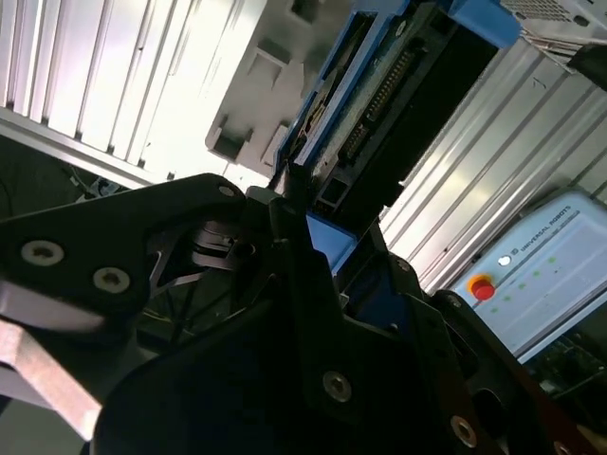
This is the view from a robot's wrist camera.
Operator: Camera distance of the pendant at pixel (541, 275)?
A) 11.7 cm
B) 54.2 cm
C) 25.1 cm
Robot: B) 54.2 cm
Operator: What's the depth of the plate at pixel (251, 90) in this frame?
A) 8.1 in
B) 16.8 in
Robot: B) 16.8 in
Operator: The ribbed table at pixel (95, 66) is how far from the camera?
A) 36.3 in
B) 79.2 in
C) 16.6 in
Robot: C) 16.6 in
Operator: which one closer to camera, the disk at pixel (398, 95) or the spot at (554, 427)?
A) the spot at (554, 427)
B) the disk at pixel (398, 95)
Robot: A) the spot at (554, 427)
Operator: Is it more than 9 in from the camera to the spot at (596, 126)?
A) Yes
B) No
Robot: A) Yes
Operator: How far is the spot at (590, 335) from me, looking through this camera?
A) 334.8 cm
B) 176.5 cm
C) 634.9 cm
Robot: B) 176.5 cm
